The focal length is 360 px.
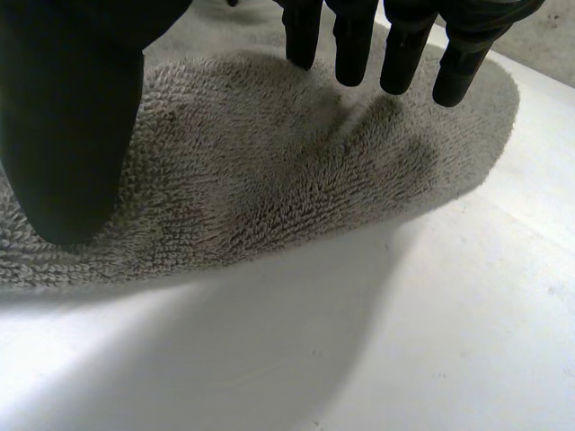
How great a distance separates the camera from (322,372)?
0.118 metres

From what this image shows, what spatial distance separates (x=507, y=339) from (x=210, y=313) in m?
0.122

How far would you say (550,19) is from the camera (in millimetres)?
573

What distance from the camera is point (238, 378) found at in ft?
0.366

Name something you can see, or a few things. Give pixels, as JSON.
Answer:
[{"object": "towel", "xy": [269, 171]}]

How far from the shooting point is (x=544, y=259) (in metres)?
0.196

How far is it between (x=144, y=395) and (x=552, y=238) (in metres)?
0.237

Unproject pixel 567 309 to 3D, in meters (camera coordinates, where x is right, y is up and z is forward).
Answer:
(0.138, -0.047, 0.170)

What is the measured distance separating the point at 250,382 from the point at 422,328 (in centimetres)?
7.2

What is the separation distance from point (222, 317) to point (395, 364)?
0.064 metres

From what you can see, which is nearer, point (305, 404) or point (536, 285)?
point (305, 404)

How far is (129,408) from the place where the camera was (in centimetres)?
10.3

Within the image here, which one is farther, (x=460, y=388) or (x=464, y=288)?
(x=464, y=288)

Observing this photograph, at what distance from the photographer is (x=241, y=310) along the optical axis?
0.128 meters

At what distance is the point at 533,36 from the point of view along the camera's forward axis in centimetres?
59.4

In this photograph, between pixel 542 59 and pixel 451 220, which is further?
pixel 542 59

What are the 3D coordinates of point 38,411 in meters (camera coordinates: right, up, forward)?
(-0.069, -0.056, 0.099)

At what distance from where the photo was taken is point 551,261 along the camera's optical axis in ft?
0.642
